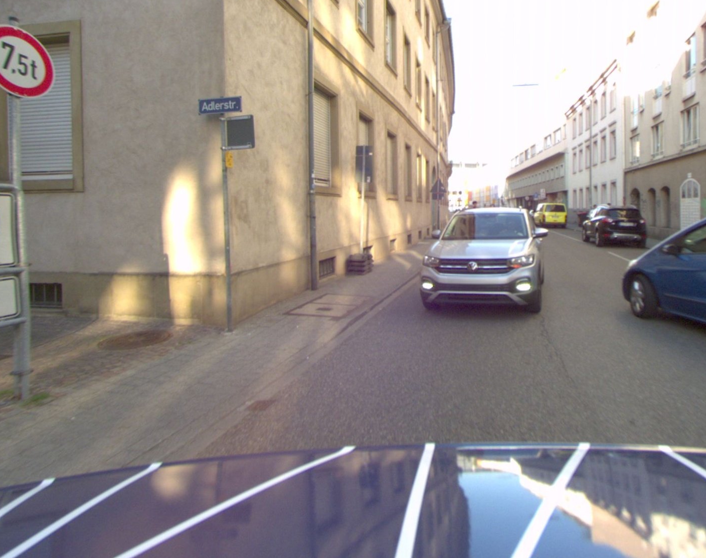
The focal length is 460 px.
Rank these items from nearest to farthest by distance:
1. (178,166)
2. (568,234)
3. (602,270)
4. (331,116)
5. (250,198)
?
(178,166) < (250,198) < (331,116) < (602,270) < (568,234)

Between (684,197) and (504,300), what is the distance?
48.4 ft

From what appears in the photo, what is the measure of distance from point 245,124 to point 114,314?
3148 millimetres

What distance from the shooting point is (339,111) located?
9915 millimetres

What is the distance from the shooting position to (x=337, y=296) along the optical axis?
8941mm

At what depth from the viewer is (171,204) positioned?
6.47m

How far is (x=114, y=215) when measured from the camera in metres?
6.84

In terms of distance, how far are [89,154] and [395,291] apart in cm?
551

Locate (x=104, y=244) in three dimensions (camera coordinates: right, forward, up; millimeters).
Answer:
(-3348, 6985, 535)

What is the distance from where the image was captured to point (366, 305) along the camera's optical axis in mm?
8153

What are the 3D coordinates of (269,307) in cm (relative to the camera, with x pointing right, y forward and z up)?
(-121, 748, -41)

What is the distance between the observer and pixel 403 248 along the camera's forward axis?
16445mm

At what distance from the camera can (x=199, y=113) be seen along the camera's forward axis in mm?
5922

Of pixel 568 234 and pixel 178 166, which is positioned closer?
pixel 178 166

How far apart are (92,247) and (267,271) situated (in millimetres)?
2343

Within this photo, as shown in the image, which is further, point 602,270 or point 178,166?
point 602,270

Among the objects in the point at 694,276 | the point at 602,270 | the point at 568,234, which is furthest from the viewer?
the point at 568,234

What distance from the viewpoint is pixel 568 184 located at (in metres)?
37.4

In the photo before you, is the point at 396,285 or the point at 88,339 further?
the point at 396,285

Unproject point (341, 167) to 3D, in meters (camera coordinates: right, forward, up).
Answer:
(-0.21, 10.27, 2.53)

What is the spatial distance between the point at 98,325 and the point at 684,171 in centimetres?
1858

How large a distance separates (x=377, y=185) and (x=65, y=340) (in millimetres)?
8337

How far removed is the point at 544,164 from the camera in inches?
1793
